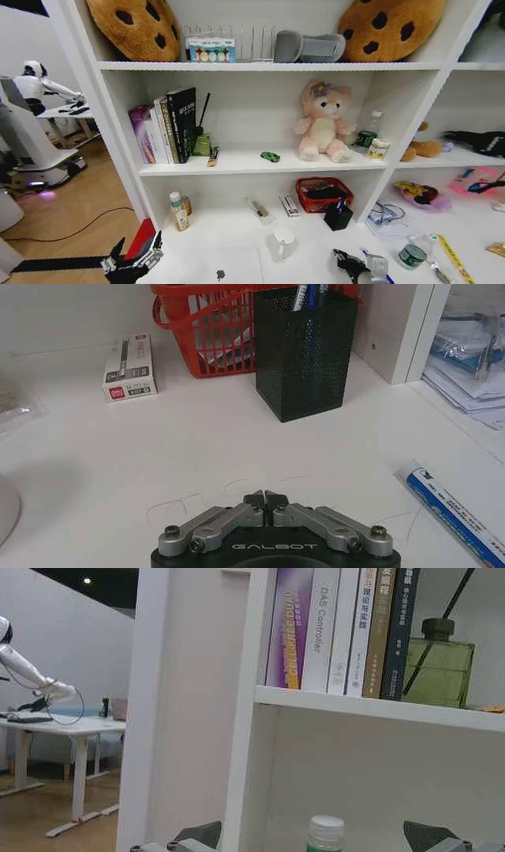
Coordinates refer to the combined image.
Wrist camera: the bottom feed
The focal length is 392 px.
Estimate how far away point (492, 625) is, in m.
0.612
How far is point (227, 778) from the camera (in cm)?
67.5
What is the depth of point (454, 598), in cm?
51.2
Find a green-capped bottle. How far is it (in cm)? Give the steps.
Location: (325, 838)
Endpoints: (308, 837), (341, 841)
Size in pixels = √((341 - 308)² + (841 - 837)²) = 33 px
Physical size ≈ 3.7 cm
Distance from the camera = focal length · physical size / size in pixels = 392 · 3.7 / 33 = 44.0 cm
